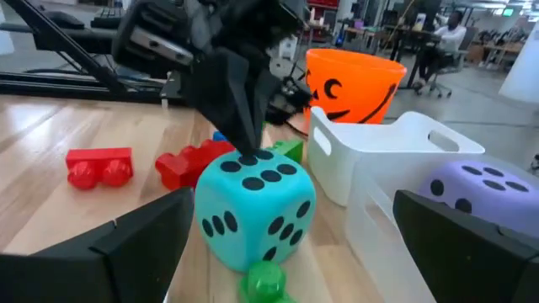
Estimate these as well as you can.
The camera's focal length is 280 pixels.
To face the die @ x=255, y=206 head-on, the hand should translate 20 millimetres to the left and 41 millimetres down.
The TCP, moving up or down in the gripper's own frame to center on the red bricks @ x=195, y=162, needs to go 67 millimetres down.
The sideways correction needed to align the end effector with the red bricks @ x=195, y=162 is 97 millimetres to the left.
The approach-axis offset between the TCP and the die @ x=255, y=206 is 62 millimetres.
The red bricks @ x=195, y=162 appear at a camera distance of 320 millimetres.
